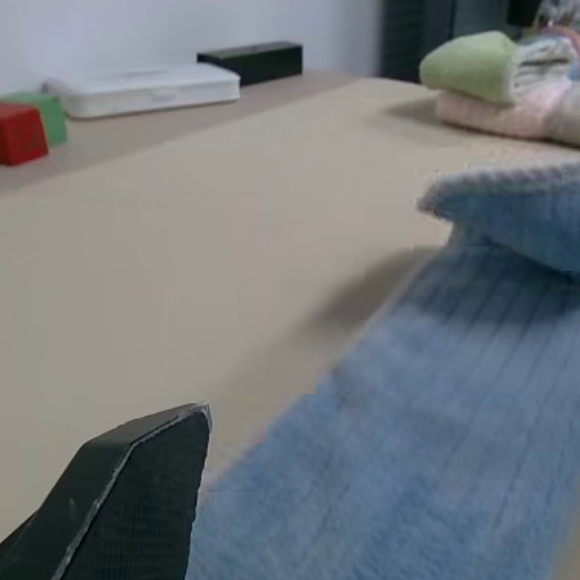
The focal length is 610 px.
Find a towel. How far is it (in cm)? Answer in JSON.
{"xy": [376, 546], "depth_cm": 18.4}
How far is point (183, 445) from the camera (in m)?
0.091
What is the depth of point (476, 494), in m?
0.206
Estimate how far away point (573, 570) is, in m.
0.190
